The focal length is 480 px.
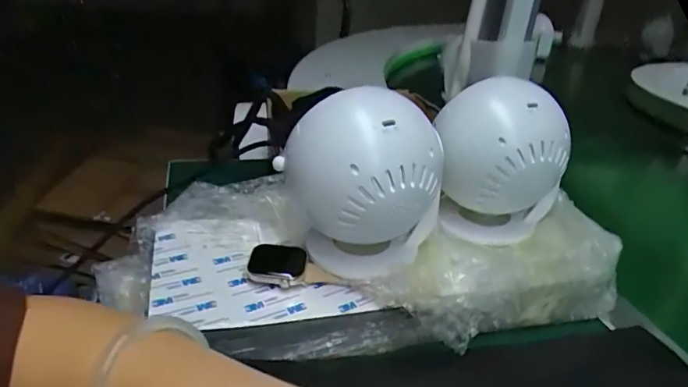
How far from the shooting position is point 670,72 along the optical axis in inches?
46.59

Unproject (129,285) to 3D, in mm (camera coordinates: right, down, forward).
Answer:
(-154, 66, 348)

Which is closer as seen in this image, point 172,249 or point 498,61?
point 172,249

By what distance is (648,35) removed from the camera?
1551 mm

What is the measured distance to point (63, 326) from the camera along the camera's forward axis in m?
0.236

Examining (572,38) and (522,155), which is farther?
(572,38)

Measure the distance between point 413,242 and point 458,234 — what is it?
5.0 cm

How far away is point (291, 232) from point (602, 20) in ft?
5.477

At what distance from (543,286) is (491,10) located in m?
0.331

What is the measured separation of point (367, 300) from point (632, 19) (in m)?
1.618

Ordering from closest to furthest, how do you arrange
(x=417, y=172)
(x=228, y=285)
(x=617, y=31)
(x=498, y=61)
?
(x=417, y=172)
(x=228, y=285)
(x=498, y=61)
(x=617, y=31)

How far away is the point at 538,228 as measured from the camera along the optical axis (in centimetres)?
41.0

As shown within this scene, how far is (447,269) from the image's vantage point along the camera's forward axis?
0.365 metres

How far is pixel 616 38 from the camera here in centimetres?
158.5

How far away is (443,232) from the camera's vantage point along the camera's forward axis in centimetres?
38.5

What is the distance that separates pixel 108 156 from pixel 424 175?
97.1 cm

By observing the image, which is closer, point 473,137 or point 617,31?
point 473,137

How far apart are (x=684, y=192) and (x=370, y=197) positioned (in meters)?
0.761

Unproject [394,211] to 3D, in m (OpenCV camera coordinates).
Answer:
(0.032, 0.011, 0.308)

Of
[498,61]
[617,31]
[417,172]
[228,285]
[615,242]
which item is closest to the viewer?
[417,172]

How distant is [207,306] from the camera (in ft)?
1.041

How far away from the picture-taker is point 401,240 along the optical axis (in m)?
0.365

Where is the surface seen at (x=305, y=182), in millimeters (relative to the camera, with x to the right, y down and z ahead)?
(-30, -9, 372)
